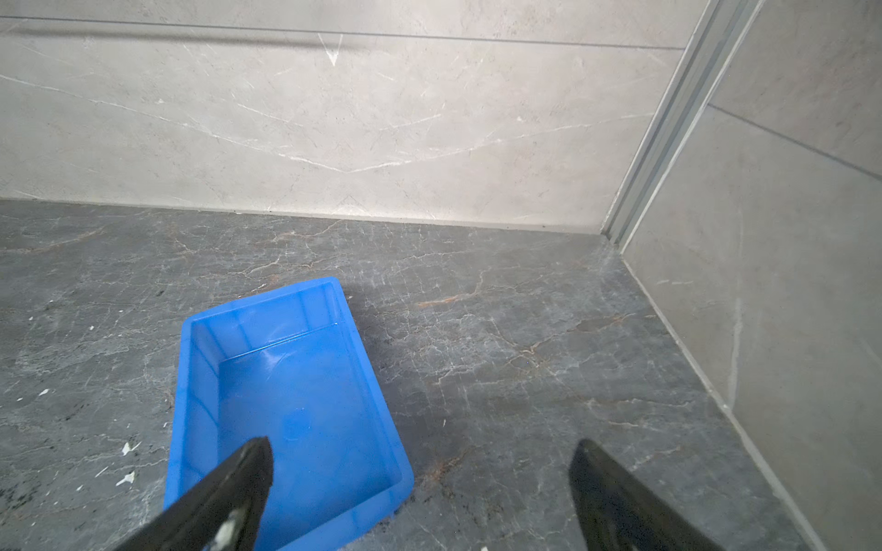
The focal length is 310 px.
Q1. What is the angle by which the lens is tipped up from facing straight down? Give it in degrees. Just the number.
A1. 48

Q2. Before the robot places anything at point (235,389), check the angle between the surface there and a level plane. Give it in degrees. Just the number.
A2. 1

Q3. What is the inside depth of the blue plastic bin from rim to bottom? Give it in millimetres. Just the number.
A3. 57

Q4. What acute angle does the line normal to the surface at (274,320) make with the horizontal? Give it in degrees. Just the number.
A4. 2

